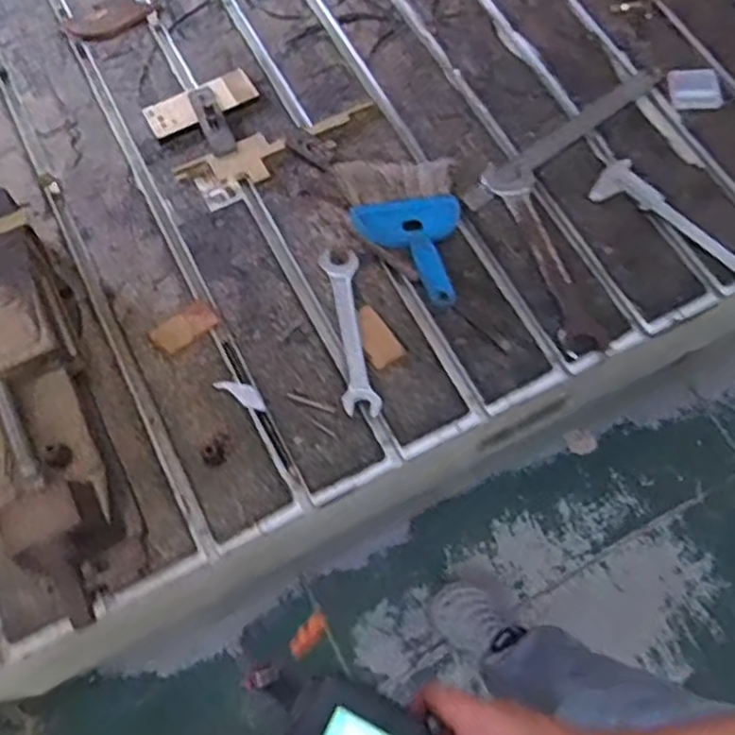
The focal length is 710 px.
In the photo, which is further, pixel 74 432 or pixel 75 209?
pixel 75 209

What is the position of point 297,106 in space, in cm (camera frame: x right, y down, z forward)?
(-8.6, -32.1, 87.0)

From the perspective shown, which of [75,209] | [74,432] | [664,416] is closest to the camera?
[74,432]

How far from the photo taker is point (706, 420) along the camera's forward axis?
4.911 feet

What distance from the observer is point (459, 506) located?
1.432 metres

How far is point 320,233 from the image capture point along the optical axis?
0.797 meters

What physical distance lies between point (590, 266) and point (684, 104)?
269mm

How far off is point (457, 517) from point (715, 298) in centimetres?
78.0

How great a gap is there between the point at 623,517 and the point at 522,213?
85.9cm

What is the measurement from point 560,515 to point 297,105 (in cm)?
96.6

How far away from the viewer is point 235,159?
82.9 cm

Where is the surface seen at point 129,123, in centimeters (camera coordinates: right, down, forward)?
(-28.7, -29.5, 85.5)

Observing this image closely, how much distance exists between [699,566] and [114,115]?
1.307 metres

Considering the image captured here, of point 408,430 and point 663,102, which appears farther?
point 663,102

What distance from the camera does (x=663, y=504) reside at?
144.4cm

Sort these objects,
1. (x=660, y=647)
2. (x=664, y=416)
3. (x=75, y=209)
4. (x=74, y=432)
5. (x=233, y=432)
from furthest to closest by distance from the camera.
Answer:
(x=664, y=416)
(x=660, y=647)
(x=75, y=209)
(x=233, y=432)
(x=74, y=432)

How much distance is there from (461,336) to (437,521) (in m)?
0.753

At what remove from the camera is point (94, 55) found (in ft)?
2.937

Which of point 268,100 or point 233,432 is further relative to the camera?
point 268,100

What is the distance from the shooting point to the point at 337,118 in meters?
0.852

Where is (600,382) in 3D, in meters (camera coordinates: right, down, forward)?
(0.494, 0.031, 1.503)

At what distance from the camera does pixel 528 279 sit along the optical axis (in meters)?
0.775

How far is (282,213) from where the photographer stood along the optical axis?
0.810 metres
